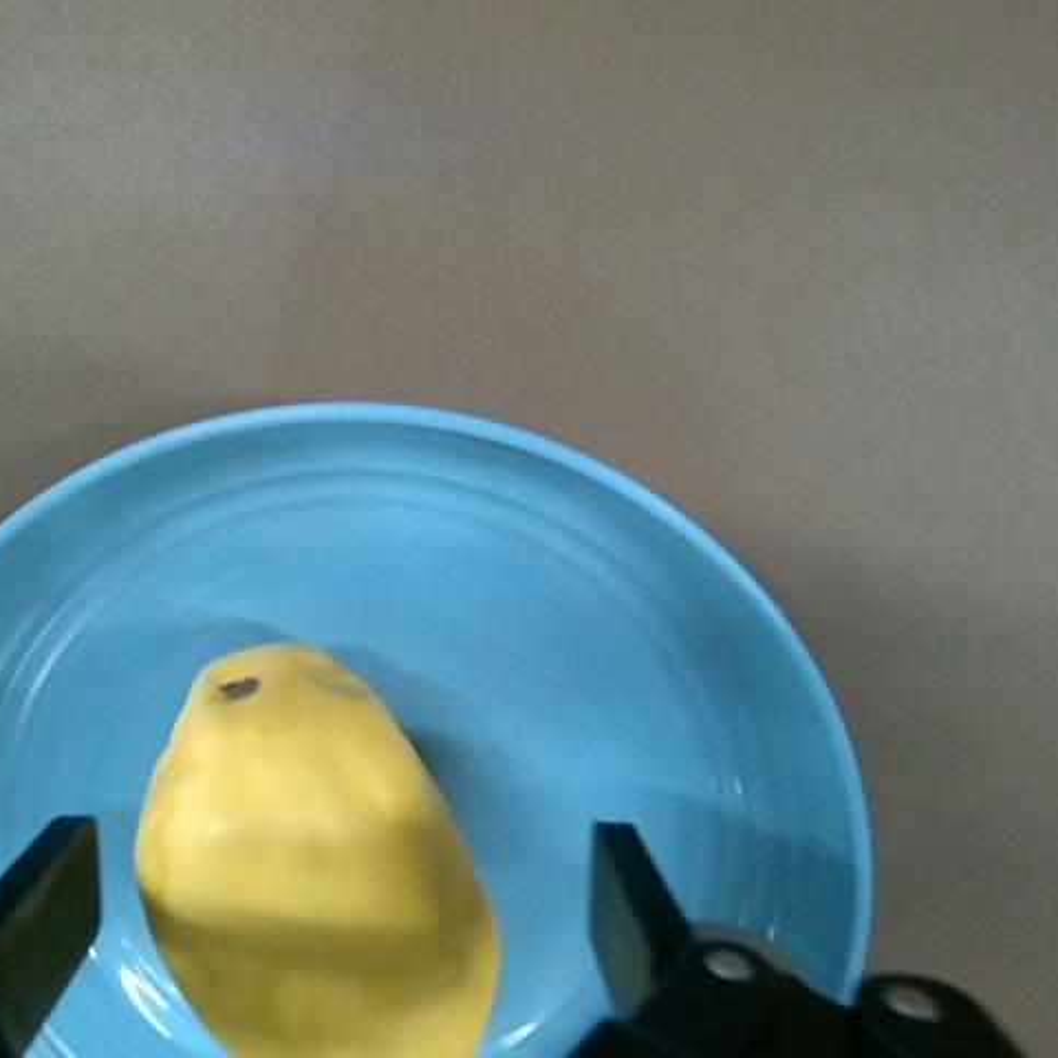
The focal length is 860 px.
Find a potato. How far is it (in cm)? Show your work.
Position in the image: (311, 858)
Opposite edges: (157, 940), (447, 812)
Size in pixels = sqrt((447 - 157)^2 + (940 - 812)^2) = 317 px
True size ≈ 5.0 cm
Depth = focal length * true size / size in pixels = 860 * 5.0 / 317 = 13.6 cm
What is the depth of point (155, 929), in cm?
13.5
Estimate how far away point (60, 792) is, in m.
0.175
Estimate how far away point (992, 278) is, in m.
0.162
